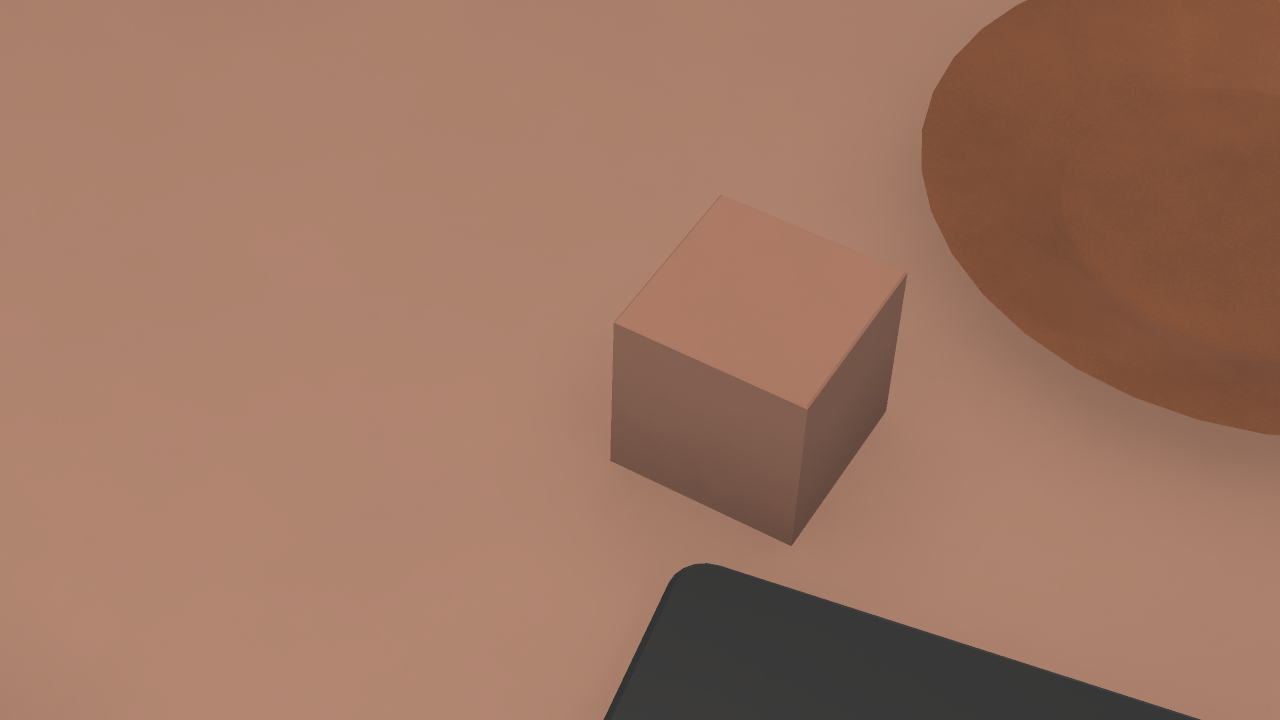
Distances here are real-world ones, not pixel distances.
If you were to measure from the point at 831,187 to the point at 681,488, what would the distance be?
11.9 cm

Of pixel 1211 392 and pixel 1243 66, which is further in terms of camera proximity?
pixel 1243 66

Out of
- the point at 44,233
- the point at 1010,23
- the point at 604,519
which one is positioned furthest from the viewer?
the point at 1010,23

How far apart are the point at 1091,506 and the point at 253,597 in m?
0.203

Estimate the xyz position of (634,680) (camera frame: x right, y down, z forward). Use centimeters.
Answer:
(-0.1, 7.1, 52.5)

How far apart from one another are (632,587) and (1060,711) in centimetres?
10.4

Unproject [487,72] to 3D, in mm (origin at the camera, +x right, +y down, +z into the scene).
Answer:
(-44, -83, 681)

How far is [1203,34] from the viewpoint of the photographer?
68.4 cm

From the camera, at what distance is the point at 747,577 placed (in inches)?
21.46

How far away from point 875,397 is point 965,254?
5.4cm

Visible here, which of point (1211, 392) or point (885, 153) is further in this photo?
point (885, 153)

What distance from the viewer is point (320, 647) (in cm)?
54.3

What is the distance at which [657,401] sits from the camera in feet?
1.827

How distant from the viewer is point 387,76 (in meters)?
0.679

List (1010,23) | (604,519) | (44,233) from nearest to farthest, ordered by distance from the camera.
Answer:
(604,519) → (44,233) → (1010,23)

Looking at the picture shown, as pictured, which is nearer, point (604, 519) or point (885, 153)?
point (604, 519)

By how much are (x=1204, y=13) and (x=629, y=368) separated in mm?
237

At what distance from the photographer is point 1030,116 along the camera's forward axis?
2.162 feet

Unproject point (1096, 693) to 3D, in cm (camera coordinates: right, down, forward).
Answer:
(10.2, 7.4, 52.6)

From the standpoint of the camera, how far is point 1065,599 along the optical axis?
558 mm

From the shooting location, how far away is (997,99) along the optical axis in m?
0.658

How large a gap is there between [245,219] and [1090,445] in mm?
232

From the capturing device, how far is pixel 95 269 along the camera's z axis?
0.624 meters
